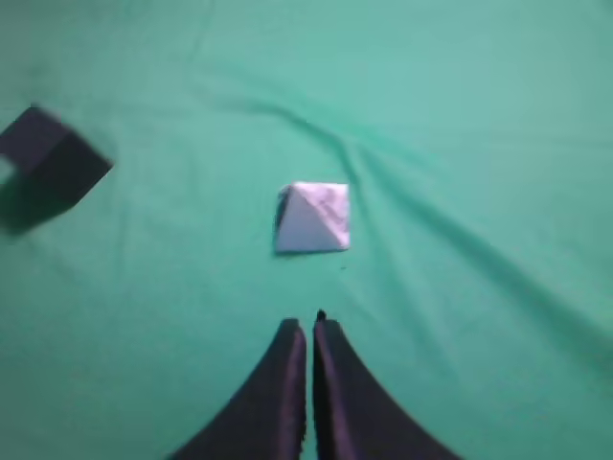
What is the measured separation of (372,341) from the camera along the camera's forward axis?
331 millimetres

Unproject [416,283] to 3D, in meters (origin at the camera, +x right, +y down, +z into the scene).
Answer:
(0.078, 0.051, 0.342)

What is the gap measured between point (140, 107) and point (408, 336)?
343 mm

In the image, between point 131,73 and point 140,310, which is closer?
point 140,310

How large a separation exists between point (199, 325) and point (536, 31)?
377 millimetres

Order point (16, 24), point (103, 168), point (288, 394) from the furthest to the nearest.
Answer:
point (16, 24)
point (103, 168)
point (288, 394)

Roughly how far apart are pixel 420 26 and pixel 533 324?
291 millimetres

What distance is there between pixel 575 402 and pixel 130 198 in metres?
0.374

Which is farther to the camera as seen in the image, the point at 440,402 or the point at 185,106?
the point at 185,106

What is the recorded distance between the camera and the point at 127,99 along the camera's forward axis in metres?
0.489

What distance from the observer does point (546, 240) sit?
33.3 cm

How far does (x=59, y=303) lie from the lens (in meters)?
0.387

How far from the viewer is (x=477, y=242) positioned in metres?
0.344

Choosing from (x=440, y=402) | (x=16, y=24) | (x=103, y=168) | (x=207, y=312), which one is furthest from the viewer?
(x=16, y=24)

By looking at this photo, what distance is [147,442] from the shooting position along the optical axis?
12.90 inches

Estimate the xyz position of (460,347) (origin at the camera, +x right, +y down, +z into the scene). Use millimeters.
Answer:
(101, 90, 315)

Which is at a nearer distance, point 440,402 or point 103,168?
point 440,402

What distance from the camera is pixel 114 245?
1.329ft

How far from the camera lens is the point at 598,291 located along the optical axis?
12.20 inches

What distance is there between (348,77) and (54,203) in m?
0.295

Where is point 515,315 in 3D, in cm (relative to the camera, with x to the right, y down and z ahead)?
(13.8, 6.9, 31.6)

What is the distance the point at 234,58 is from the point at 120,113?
5.06 inches

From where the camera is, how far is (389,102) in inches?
16.52
